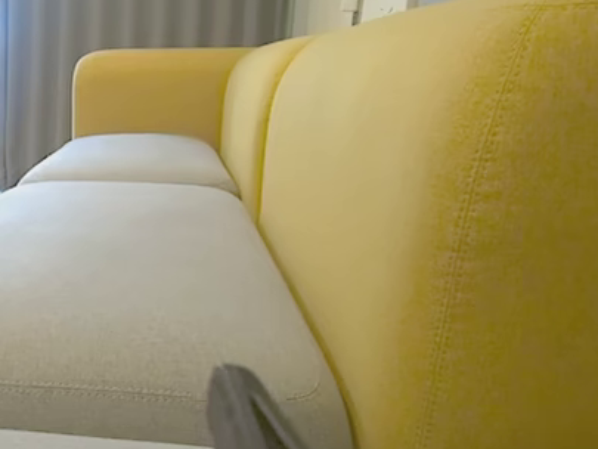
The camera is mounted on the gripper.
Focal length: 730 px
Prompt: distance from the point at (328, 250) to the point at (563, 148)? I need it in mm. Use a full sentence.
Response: From the point at (328, 250) to the point at (563, 148) it is 363 millimeters.

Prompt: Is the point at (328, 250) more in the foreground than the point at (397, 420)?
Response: nope

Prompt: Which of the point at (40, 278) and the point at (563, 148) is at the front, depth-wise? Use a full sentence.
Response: The point at (40, 278) and the point at (563, 148) differ in depth, and the closer of them is the point at (563, 148).

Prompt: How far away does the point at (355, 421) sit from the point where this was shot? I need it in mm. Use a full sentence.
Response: Seen from the camera, the point at (355, 421) lies at a depth of 709 millimeters.

